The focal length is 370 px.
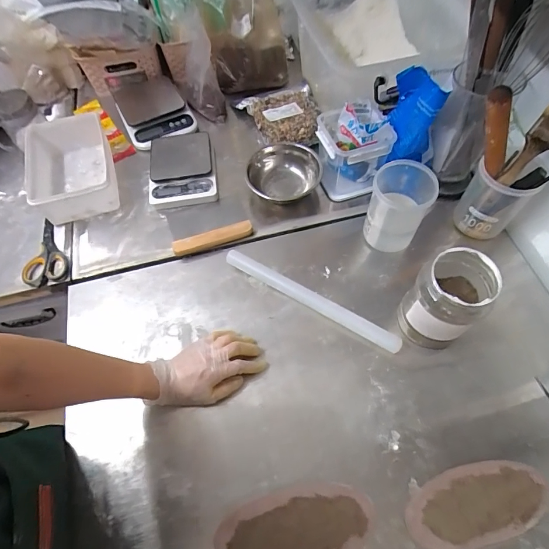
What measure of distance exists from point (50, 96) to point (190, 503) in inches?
36.77

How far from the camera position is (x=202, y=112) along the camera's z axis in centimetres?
84.1

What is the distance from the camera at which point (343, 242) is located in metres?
0.674

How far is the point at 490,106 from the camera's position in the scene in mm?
457

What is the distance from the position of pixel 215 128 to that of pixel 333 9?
0.360 metres

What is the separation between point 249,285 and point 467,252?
0.343m

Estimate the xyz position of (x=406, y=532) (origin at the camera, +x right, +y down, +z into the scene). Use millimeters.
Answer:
(167, 326, 462)

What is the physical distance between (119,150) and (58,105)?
0.761ft

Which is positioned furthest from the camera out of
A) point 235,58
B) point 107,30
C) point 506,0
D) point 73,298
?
point 235,58

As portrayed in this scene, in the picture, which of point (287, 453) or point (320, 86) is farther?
point (320, 86)

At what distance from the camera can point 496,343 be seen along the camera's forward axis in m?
0.572

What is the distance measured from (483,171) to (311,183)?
0.942ft

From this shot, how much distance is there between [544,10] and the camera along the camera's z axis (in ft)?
1.519

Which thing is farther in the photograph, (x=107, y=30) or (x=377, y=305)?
(x=107, y=30)

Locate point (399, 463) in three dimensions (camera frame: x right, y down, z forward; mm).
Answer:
(170, 258, 500)

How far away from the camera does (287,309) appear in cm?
61.3

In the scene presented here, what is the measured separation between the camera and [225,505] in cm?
48.9

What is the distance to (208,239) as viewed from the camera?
2.204 feet

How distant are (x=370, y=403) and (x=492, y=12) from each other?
583 millimetres

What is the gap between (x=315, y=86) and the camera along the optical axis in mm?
821

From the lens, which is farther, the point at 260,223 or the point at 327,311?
the point at 260,223

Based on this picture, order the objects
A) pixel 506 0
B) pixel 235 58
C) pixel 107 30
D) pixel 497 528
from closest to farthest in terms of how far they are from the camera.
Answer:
pixel 497 528
pixel 506 0
pixel 107 30
pixel 235 58

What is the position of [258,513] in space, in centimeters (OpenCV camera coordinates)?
(-2.1, 31.4, 48.1)
